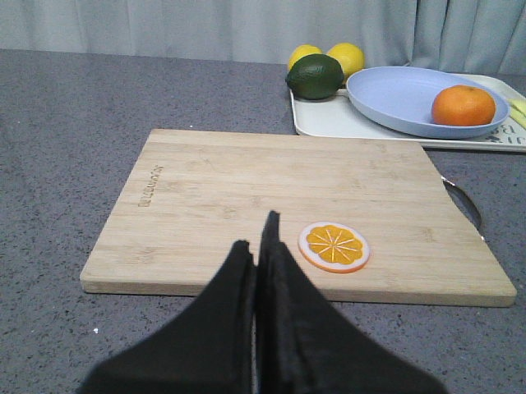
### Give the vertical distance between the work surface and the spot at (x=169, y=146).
approximately 0.017 metres

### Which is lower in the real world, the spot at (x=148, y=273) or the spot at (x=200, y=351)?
the spot at (x=148, y=273)

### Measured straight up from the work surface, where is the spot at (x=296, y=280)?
approximately 0.176 metres

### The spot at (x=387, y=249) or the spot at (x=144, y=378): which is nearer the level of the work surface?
the spot at (x=387, y=249)

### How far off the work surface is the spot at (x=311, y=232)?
approximately 0.020 metres

